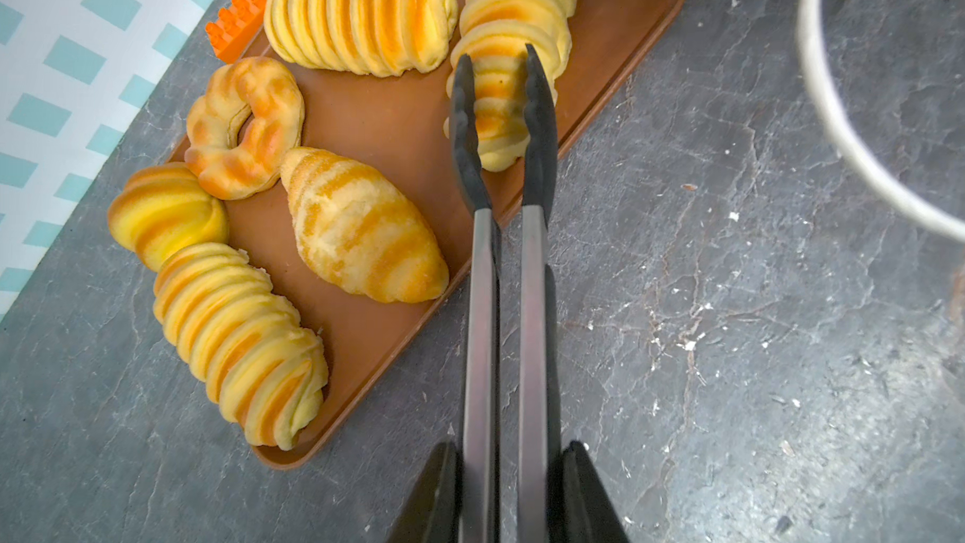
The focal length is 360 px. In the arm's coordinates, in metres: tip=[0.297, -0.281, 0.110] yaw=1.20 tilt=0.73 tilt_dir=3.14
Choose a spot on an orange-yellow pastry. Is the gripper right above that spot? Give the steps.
Orange-yellow pastry: at (163, 213)
Going straight down, the gripper lands at: (505, 469)
Error right in the image ≈ -0.270 m
Error up in the image ≈ 0.114 m
Image right, in the arm's axes = (cos(yaw), sin(yaw)) = (cos(1.20), sin(1.20)) = (0.362, 0.932)
Image up, in the arm's axes = (-sin(yaw), cos(yaw)) = (-0.932, 0.362)
Move = error right × image right + error up × image up = -0.270 × (0.362, 0.932) + 0.114 × (-0.932, 0.362) = (-0.204, -0.210) m
New position = tip + move = (0.297, -0.281) + (-0.204, -0.210) = (0.093, -0.491) m
Distance to move = √((-0.204)² + (-0.210)²) = 0.293 m
Lined up (within 0.02 m)? 0.293 ≥ 0.02, so no
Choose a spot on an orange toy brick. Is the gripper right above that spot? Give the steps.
Orange toy brick: at (237, 25)
Going straight down, the gripper lands at: (505, 469)
Error right in the image ≈ -0.254 m
Error up in the image ≈ 0.269 m
Image right, in the arm's axes = (cos(yaw), sin(yaw)) = (cos(1.20), sin(1.20)) = (0.362, 0.932)
Image up, in the arm's axes = (-sin(yaw), cos(yaw)) = (-0.932, 0.362)
Move = error right × image right + error up × image up = -0.254 × (0.362, 0.932) + 0.269 × (-0.932, 0.362) = (-0.343, -0.139) m
New position = tip + move = (0.297, -0.281) + (-0.343, -0.139) = (-0.046, -0.420) m
Distance to move = √((-0.343)² + (-0.139)²) = 0.370 m
Lined up (within 0.02 m)? 0.370 ≥ 0.02, so no
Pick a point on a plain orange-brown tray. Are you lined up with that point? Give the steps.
Plain orange-brown tray: at (375, 120)
Going straight down, the gripper lands at: (505, 469)
Error right in the image ≈ -0.124 m
Error up in the image ≈ 0.174 m
Image right, in the arm's axes = (cos(yaw), sin(yaw)) = (cos(1.20), sin(1.20)) = (0.362, 0.932)
Image up, in the arm's axes = (-sin(yaw), cos(yaw)) = (-0.932, 0.362)
Move = error right × image right + error up × image up = -0.124 × (0.362, 0.932) + 0.174 × (-0.932, 0.362) = (-0.207, -0.053) m
New position = tip + move = (0.297, -0.281) + (-0.207, -0.053) = (0.090, -0.334) m
Distance to move = √((-0.207)² + (-0.053)²) = 0.214 m
Lined up (within 0.02 m)? 0.214 ≥ 0.02, so no
